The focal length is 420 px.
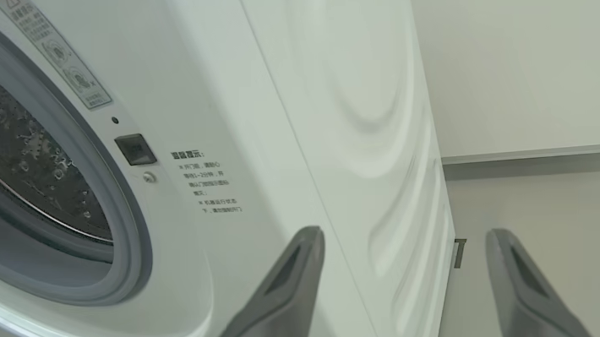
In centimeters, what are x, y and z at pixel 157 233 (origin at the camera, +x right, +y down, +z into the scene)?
(-10.9, 5.1, 34.9)

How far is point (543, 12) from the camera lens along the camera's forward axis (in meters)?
0.665

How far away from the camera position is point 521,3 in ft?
2.204

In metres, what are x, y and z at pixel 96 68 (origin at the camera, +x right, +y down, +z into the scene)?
(-0.107, -0.053, 0.250)

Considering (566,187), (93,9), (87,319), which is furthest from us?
(566,187)

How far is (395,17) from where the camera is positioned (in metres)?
0.507

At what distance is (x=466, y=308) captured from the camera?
632 millimetres

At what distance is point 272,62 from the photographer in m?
0.274

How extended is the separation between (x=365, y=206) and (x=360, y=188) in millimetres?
19

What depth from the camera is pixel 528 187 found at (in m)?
0.835

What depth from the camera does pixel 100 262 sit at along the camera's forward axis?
488 mm

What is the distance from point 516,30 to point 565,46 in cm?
9.3

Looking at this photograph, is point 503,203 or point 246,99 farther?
point 503,203

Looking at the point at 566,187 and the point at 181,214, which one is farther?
the point at 566,187

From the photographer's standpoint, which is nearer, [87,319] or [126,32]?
[126,32]

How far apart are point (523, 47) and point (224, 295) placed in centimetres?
67.1

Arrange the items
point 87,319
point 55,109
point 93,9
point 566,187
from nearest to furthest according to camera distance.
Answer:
point 93,9 < point 55,109 < point 87,319 < point 566,187

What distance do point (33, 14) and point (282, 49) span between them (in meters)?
0.137

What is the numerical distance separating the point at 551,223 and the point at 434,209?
0.288 m

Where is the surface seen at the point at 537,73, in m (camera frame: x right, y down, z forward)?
(0.437, -0.180, 0.718)

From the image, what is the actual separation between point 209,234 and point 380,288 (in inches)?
7.41

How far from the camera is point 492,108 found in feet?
2.573

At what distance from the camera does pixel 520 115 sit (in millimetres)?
770
